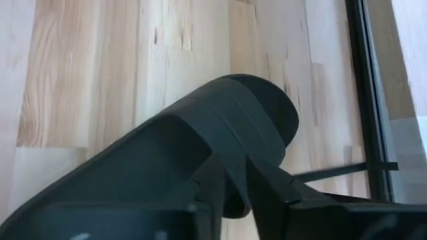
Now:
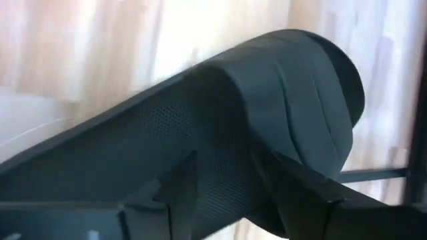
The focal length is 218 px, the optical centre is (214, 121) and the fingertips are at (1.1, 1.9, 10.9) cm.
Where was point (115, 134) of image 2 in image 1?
[112, 161]
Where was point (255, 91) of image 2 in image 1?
[204, 127]
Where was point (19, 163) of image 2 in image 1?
[55, 186]
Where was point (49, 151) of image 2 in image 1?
[74, 177]
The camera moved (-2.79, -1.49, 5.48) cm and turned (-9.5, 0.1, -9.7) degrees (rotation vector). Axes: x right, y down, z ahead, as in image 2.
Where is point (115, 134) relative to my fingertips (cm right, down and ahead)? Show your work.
In image 1: (112, 161)
Lens distortion: small
Without the rotation = (112, 161) rotated by (9.5, -0.1, 9.7) degrees = (110, 107)
Parallax in y = 107 − 134 = -27 px
Pixels from centre = 107 − 121 = -14 px
Depth = (focal length × move down − pixels from centre × move ahead) / parallax = (218 × (-1.49) − (-14) × 5.48) / (-27) = (-324.82 − (-76.72)) / (-27) = -248.1 / (-27) = 9.2 cm
Right of the camera = (x − centre x) × depth / focal length = (115 − 214) × 9.2 / 218 = -4.2 cm
Down from the camera = (y − centre y) × depth / focal length = (134 − 121) × 9.2 / 218 = 0.5 cm
From the fingertips = (right, down, depth) − fingertips = (-4.2, 0.5, 9.2) − (1.1, 1.9, 10.9) = (-5.3, -1.4, -1.7) cm
Between the fingers? no
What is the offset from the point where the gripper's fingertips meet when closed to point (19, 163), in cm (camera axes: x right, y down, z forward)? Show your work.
In image 1: (55, 186)
Lens distortion: small
Without the rotation = (55, 186) rotated by (9.5, -0.1, 9.7) degrees = (53, 122)
Parallax in y = 122 − 163 = -41 px
Pixels from centre = 122 − 121 = 1 px
Depth = (focal length × move down − pixels from centre × move ahead) / parallax = (218 × (-1.49) − 1 × 5.48) / (-41) = (-324.82 − 5.48) / (-41) = -330.3 / (-41) = 8.1 cm
Right of the camera = (x − centre x) × depth / focal length = (19 − 214) × 8.1 / 218 = -7.2 cm
Down from the camera = (y − centre y) × depth / focal length = (163 − 121) × 8.1 / 218 = 1.6 cm
From the fingertips = (right, down, depth) − fingertips = (-7.2, 1.6, 8.1) − (1.1, 1.9, 10.9) = (-8.3, -0.3, -2.8) cm
Between the fingers? no
